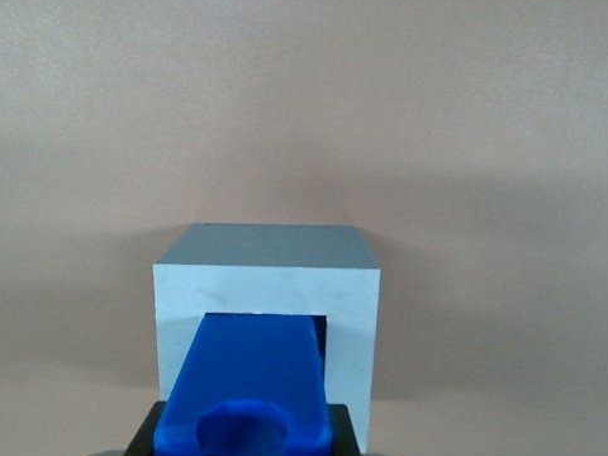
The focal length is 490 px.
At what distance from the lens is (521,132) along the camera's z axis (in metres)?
0.261

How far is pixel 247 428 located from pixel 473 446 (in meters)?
0.226

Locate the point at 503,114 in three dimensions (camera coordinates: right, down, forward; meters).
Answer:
(0.103, -0.059, 0.259)

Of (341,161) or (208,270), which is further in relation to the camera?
(341,161)

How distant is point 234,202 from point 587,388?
241mm

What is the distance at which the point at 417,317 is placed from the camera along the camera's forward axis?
0.283 metres

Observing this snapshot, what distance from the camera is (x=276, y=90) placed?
25.2 centimetres

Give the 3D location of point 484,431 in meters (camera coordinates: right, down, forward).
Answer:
(0.113, 0.127, 0.302)

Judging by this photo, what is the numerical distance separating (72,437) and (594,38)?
0.370 m

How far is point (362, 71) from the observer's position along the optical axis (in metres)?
0.251

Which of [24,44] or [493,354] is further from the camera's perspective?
[493,354]

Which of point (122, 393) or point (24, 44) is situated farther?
point (122, 393)

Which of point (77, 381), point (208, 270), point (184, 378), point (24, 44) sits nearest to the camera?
point (184, 378)

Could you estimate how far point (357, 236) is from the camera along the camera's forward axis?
0.249 meters

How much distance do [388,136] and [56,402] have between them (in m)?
0.250

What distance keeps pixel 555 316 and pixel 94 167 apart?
10.73 inches

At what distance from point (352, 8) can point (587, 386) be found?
0.259 meters

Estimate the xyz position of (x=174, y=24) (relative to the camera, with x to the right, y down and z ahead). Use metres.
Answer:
(-0.064, -0.100, 0.243)

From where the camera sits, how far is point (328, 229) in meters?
0.258

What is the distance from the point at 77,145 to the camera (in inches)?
9.98

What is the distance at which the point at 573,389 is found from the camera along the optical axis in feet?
0.974

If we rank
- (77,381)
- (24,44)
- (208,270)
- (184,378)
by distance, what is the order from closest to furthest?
(184,378) → (208,270) → (24,44) → (77,381)

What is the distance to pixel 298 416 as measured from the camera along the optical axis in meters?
0.126
